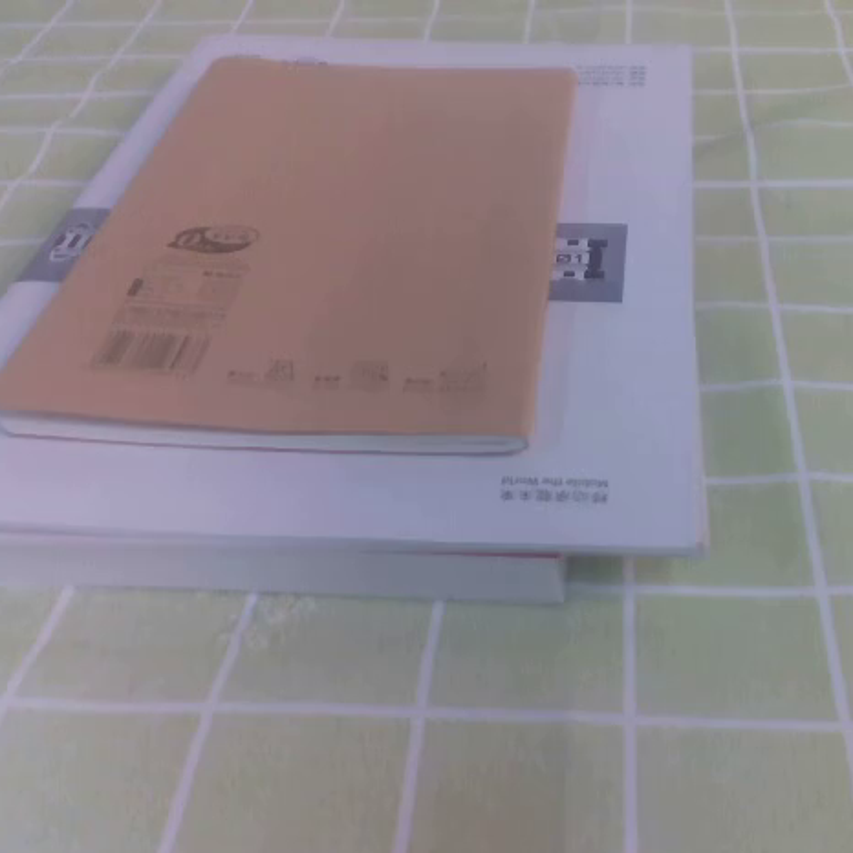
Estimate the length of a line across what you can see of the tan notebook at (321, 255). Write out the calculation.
True span ≈ 13.9 cm
Edge pixels: (88, 247), (551, 263)
Span in pixels = √((551 - 88)² + (263 - 247)²) = 463 px
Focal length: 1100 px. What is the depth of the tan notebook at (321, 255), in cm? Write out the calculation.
Depth = focal length · true span / span in pixels = 1100 · 13.9 / 463 = 33.0 cm
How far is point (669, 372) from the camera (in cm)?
29.7
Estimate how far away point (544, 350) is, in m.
0.303
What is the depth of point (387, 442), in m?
0.272
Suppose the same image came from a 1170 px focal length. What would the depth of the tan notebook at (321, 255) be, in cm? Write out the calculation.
Depth = focal length · true span / span in pixels = 1170 · 13.9 / 463 = 35.1 cm
